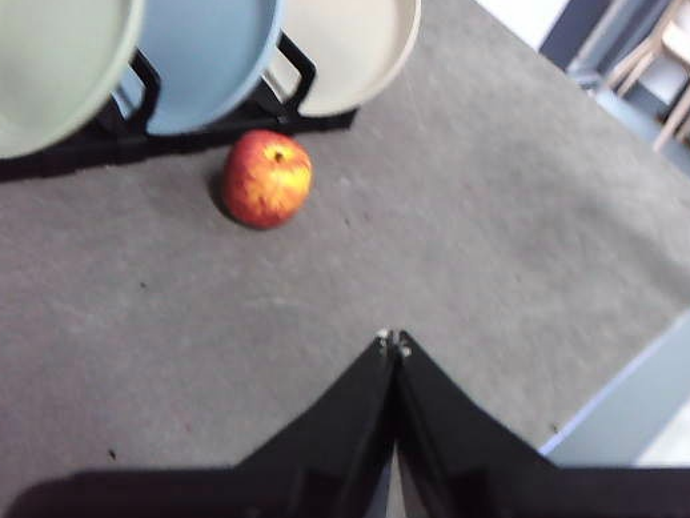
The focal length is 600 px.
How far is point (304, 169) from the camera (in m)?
0.48
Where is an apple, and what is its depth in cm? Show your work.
Position in the image: (267, 183)
Opposite edges: (251, 226), (281, 135)
Apparent size = √((281 − 251)² + (226 − 135)²) = 96 px
Physical size ≈ 7.8 cm
Depth = focal length × physical size / apparent size = 600 × 7.8 / 96 = 48.8 cm
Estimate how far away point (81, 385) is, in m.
0.36
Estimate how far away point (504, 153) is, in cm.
77.4
